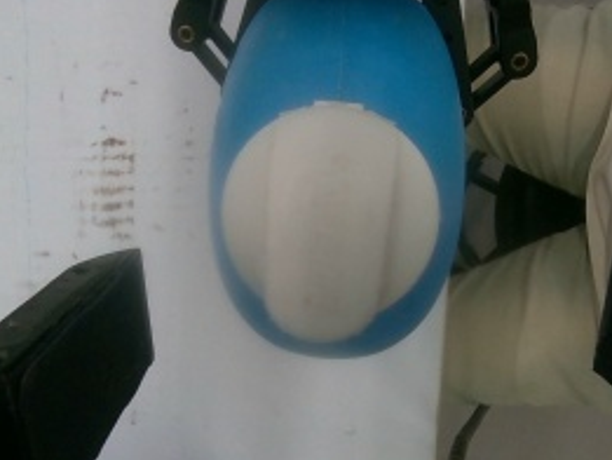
(1) How far is the surface at (549, 139) located from the surface at (582, 339)? Round it. Write numbers in words.
Solution: eight inches
(2) Please report the distance between the lens and the surface at (559, 240). Round it. Write numbers in words.
Solution: twenty-one inches
(3) How far off is the surface at (85, 442) from whoever took this picture? Round it. Write numbers in words.
Solution: three inches
